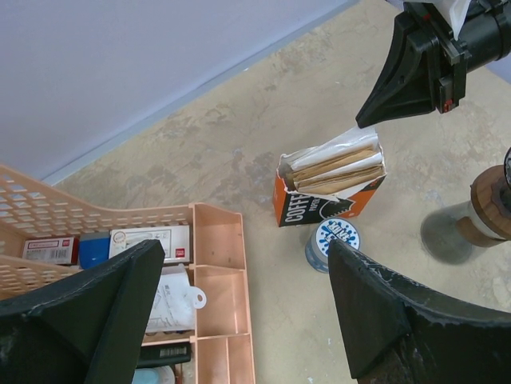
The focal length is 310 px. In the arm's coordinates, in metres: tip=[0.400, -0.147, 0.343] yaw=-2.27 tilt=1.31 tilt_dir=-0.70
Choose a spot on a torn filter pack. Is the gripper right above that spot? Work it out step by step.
Torn filter pack: at (327, 180)
Spot straight below the gripper: (247, 315)
Offset right in the picture ~ 0.101 m
Offset up in the picture ~ 0.154 m
Picture right, in the arm's axes = (cos(yaw), sin(yaw)) = (cos(-2.27), sin(-2.27)) = (-0.644, -0.765)
Picture up, in the arm's axes = (-sin(yaw), cos(yaw)) = (0.765, -0.644)
Move = offset right * picture right + offset up * picture up = 0.101 * (-0.644, -0.765) + 0.154 * (0.765, -0.644) = (0.053, -0.176) m
New position = tip + move = (0.400, -0.147) + (0.053, -0.176) = (0.453, -0.323) m
Length of the move = sqrt(0.053**2 + (-0.176)**2) = 0.184 m
Lined up (within 0.02 m)? 0.184 >= 0.02, so no
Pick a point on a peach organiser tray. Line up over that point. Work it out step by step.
Peach organiser tray: at (36, 211)
Spot straight below the gripper: (247, 315)
Offset right in the picture ~ -0.260 m
Offset up in the picture ~ 0.109 m
Picture right, in the arm's axes = (cos(yaw), sin(yaw)) = (cos(-2.27), sin(-2.27)) = (-0.644, -0.765)
Picture up, in the arm's axes = (-sin(yaw), cos(yaw)) = (0.765, -0.644)
Move = offset right * picture right + offset up * picture up = -0.260 * (-0.644, -0.765) + 0.109 * (0.765, -0.644) = (0.251, 0.129) m
New position = tip + move = (0.400, -0.147) + (0.251, 0.129) = (0.651, -0.018) m
Length of the move = sqrt(0.251**2 + 0.129**2) = 0.282 m
Lined up before the move (within 0.02 m)? 0.282 >= 0.02, so no
